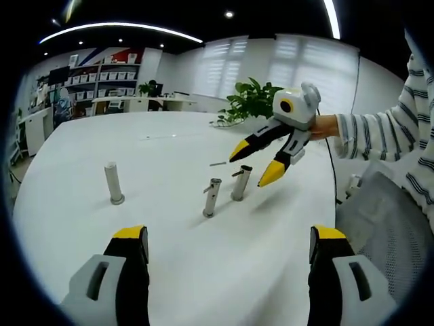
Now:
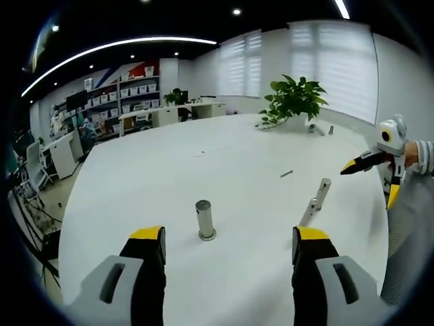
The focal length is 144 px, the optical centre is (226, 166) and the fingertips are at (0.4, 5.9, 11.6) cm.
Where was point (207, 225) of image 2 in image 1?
[115, 189]
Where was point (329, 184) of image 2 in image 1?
[249, 172]
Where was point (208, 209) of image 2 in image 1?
[114, 169]
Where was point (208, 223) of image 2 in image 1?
[116, 186]
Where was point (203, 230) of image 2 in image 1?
[112, 194]
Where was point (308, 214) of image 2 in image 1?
[210, 195]
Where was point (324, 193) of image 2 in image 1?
[244, 182]
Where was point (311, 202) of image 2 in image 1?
[211, 182]
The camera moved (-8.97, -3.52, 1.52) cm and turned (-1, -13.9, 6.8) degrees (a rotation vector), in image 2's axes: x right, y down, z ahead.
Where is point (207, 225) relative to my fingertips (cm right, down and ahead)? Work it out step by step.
Match in image 1: (115, 189)
Lens distortion: too large to triangulate
Depth by eye ≈ 18.1 cm
Right of the camera ≈ -2.6 cm
Down from the camera ≈ 8.0 cm
Offset = (right, down, depth) - fingertips = (-2.6, 8.0, 18.1) - (0.4, 5.9, 11.6) = (-3.0, 2.1, 6.5) cm
Would closing now pinch that exact spot? no
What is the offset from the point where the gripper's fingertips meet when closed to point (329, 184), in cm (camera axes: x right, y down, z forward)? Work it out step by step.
Match in image 1: (249, 172)
Lens distortion: too large to triangulate
Depth by eye ≈ 20.7 cm
Right of the camera ≈ 18.4 cm
Down from the camera ≈ 3.2 cm
Offset = (right, down, depth) - fingertips = (18.4, 3.2, 20.7) - (0.4, 5.9, 11.6) = (18.0, -2.7, 9.1) cm
Would closing now pinch that exact spot? no
